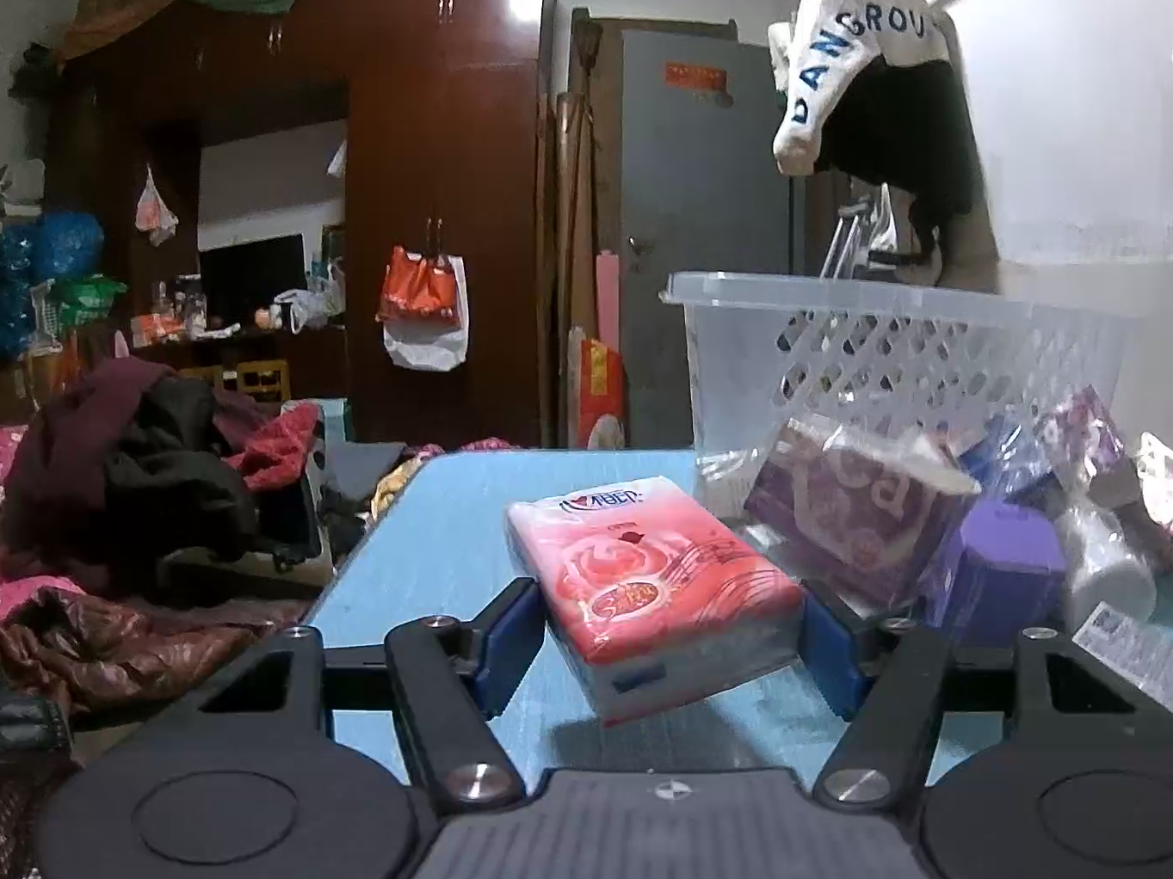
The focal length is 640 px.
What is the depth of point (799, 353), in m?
0.30
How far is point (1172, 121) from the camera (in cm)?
67.2
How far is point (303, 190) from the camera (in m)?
2.60
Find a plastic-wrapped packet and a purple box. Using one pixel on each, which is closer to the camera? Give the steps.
Plastic-wrapped packet: at (668, 614), depth ≈ 12.6 cm
Purple box: at (993, 582), depth ≈ 19.2 cm
Compare the depths: 12.6 < 19.2
Closer: plastic-wrapped packet
